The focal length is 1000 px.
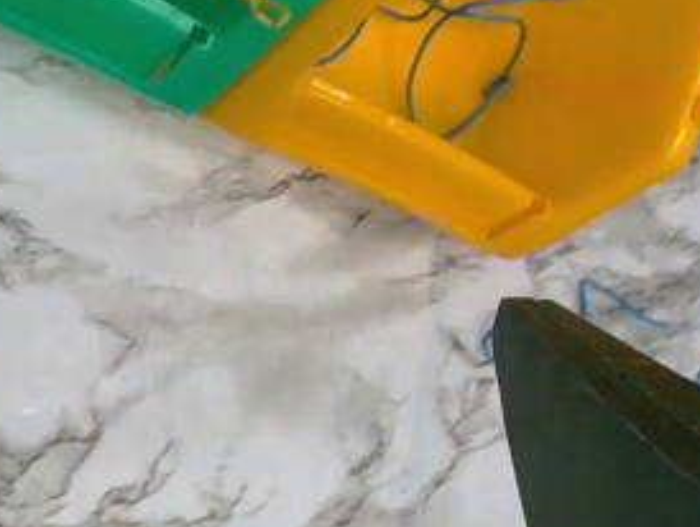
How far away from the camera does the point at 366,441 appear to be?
0.346 m

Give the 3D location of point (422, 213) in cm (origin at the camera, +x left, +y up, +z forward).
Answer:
(-2.1, 1.5, 29.9)

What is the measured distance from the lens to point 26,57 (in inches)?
10.10

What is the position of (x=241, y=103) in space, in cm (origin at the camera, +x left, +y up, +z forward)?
(2.8, 4.1, 25.5)

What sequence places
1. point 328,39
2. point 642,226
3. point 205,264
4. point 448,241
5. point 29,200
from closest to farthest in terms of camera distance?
point 328,39, point 29,200, point 205,264, point 448,241, point 642,226

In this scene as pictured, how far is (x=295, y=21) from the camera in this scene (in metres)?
0.226

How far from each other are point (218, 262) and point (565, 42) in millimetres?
129

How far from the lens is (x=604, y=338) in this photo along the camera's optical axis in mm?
127

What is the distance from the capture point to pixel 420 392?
354 millimetres

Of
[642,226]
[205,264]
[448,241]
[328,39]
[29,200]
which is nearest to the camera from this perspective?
[328,39]

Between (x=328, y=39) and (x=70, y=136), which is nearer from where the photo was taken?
(x=328, y=39)

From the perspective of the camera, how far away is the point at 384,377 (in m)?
0.344

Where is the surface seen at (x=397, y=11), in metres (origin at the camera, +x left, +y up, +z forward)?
(-0.014, 0.078, 0.308)

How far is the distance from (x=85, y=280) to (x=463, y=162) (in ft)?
0.366

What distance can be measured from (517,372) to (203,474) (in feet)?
0.611

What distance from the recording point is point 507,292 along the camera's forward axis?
0.366 m

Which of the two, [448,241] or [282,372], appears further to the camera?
[448,241]

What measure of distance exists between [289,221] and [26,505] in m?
0.114

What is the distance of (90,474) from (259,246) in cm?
8.4

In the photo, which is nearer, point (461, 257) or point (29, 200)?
point (29, 200)

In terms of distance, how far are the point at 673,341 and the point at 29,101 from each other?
0.919ft

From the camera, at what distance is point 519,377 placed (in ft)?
0.483

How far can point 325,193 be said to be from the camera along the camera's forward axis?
316mm
